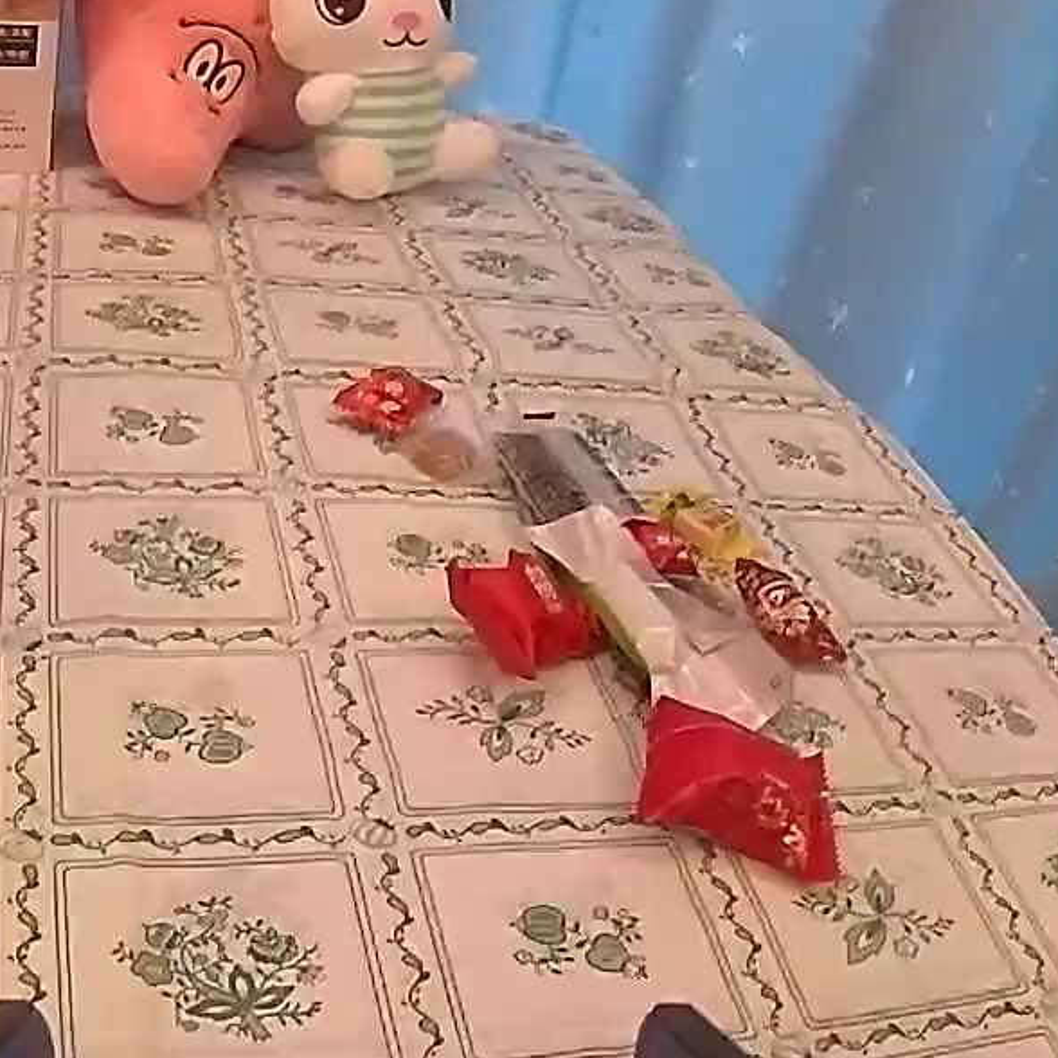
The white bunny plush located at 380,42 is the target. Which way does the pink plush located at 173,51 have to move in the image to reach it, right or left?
Right.

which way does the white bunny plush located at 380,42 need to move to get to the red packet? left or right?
Right.

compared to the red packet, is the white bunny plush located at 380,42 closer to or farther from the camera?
Farther.

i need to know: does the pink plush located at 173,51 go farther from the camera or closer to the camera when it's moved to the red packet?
Closer.

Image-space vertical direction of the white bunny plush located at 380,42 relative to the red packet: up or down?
Up.

